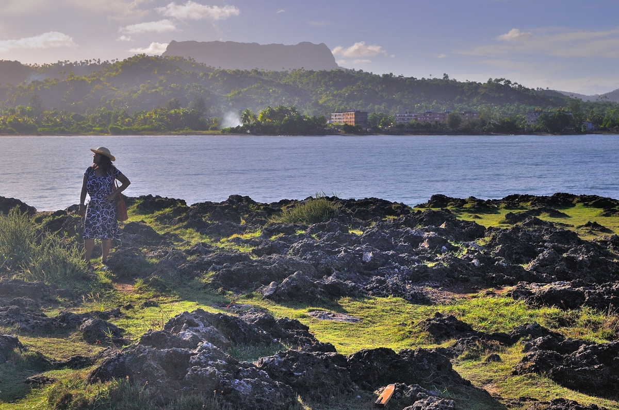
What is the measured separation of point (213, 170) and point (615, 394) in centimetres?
5319

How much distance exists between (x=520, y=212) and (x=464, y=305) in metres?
11.4

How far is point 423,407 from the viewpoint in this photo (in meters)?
4.28

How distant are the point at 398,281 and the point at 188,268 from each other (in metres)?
3.81

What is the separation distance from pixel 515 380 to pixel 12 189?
126 feet

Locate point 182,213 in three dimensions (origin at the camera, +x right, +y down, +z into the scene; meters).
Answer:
(-4.23, 0.28, 18.05)

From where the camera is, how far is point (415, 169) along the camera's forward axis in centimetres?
5753

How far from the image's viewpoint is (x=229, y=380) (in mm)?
4258

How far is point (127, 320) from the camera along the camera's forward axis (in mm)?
7105

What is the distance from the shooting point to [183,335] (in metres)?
4.89

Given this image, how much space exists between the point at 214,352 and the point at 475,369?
9.47ft

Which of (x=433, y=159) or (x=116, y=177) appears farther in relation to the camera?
(x=433, y=159)

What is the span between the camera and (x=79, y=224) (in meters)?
12.9

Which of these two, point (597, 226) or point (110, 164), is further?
point (597, 226)

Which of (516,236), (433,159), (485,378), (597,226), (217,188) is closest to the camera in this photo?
(485,378)

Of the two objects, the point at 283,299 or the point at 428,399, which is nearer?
the point at 428,399

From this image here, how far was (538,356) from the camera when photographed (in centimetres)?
562

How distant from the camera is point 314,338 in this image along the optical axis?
243 inches

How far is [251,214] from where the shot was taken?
1878 cm

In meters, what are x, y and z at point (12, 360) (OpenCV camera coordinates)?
(-2.77, 1.45, 5.04)

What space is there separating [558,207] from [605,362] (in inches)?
716

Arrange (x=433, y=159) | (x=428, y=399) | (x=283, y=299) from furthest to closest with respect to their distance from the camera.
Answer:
(x=433, y=159), (x=283, y=299), (x=428, y=399)

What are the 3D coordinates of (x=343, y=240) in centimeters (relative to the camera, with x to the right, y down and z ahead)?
(78, 82, 1234)
